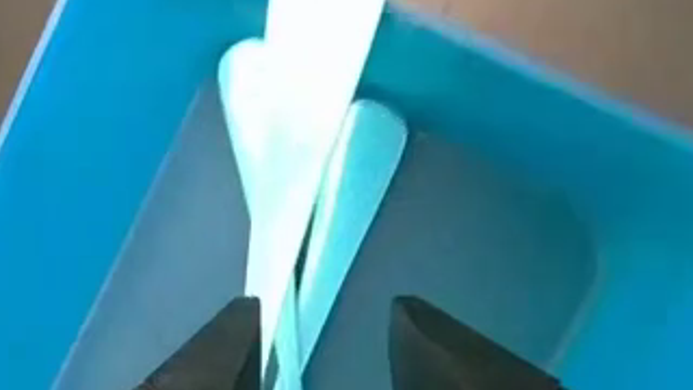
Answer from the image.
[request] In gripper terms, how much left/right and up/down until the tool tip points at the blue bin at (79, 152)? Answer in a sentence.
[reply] Slide 2 in left and 1 in up.
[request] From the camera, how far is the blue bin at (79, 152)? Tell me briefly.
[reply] 6 in from the camera.
